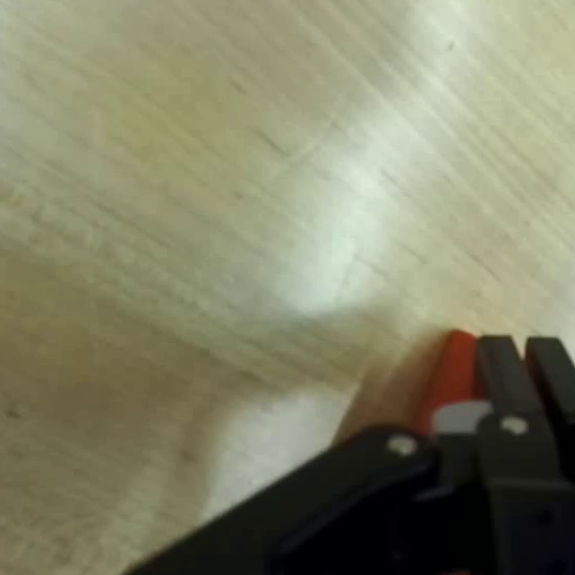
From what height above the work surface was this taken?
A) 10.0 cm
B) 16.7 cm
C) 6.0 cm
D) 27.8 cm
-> B
